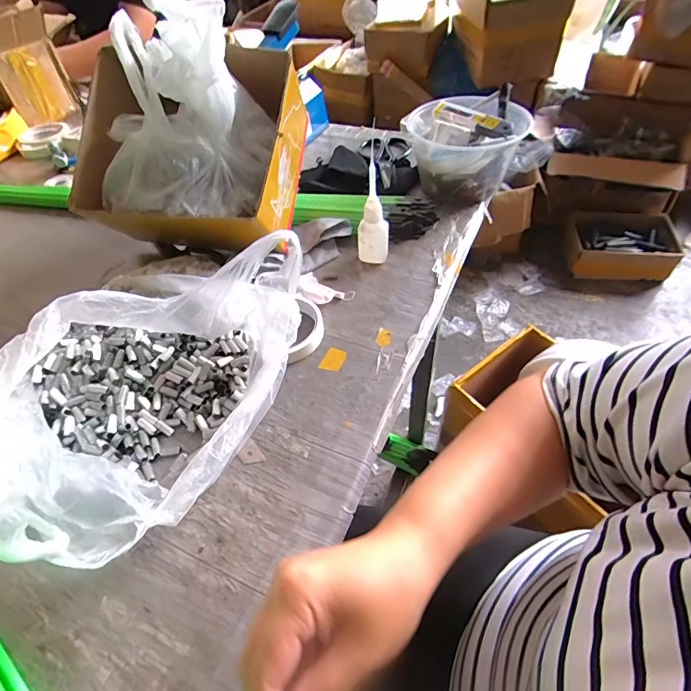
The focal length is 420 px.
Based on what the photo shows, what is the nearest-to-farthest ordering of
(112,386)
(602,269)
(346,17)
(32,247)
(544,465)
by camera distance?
(544,465), (112,386), (32,247), (602,269), (346,17)

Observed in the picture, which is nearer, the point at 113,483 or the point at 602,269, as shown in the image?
the point at 113,483

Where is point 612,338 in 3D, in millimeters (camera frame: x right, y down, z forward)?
(783, -22, 1244)

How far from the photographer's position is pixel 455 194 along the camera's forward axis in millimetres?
579

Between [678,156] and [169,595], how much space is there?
167.8cm

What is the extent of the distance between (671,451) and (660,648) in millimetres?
92

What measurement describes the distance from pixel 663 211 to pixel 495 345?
2.176ft

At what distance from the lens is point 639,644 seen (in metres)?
0.186

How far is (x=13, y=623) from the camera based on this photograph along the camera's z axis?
0.307 m

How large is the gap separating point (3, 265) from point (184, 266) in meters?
0.307

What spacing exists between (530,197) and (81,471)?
4.266 ft

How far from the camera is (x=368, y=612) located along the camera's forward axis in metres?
0.210

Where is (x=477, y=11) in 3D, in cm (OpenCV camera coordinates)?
(36.3, -92.1, 116.8)

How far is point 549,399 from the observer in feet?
1.066

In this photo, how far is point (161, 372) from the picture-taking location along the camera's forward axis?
411 mm

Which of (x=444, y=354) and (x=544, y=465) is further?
(x=444, y=354)

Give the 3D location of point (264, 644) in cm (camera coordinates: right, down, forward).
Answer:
(-3.8, 13.9, 19.8)

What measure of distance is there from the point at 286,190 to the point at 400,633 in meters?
0.456

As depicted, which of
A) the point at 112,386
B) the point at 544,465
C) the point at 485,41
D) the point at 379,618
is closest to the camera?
the point at 379,618

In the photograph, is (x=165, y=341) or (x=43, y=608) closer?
(x=43, y=608)

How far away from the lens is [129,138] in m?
0.458

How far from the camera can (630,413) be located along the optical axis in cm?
25.3

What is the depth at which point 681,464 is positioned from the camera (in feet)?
0.714
